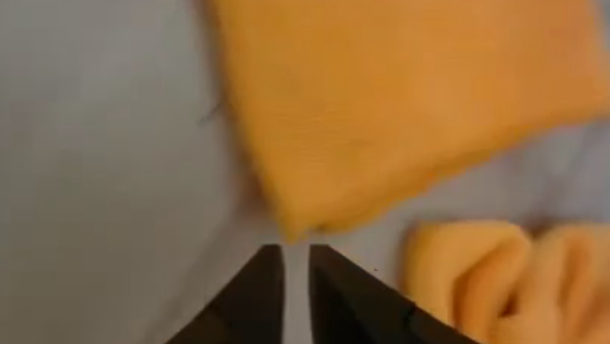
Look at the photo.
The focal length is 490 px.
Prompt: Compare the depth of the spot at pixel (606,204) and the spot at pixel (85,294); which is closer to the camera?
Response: The spot at pixel (85,294), by the look of it.

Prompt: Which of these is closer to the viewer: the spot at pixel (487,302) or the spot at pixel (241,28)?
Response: Should be the spot at pixel (241,28).

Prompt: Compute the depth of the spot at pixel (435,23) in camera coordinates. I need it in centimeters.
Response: 17.1cm or so.

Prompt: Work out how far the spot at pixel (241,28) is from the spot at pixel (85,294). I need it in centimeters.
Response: It comes to 7.8cm.

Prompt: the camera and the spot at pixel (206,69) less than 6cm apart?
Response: No.

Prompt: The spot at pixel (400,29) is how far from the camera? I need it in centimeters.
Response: About 16.2cm from the camera.

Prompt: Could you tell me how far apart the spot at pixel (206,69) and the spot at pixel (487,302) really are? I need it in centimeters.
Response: roughly 12.6cm

